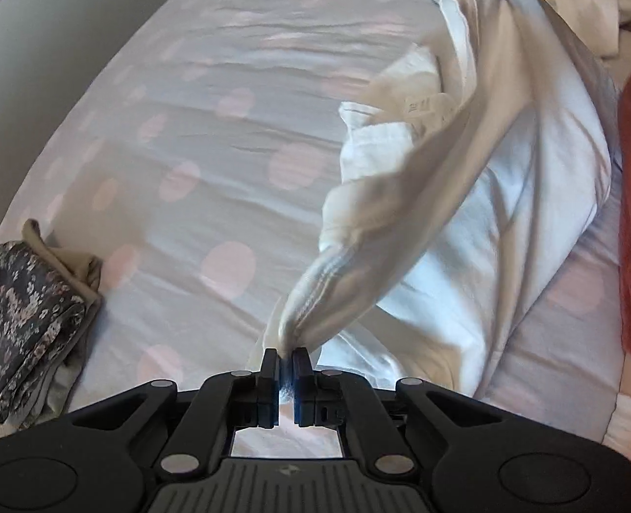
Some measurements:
Input: Need depth of the surface at column 312, row 449 from the camera.
Output: The camera is 30.2 cm from the surface at column 312, row 449.
Input: For the log: distance between the surface at column 118, row 15 and the surface at column 248, row 252?
Output: It's about 135.5 cm.
Input: The surface at column 118, row 15 vs the surface at column 248, row 252: how much deeper into the scene is the first?
Output: Something like 65.6 cm.
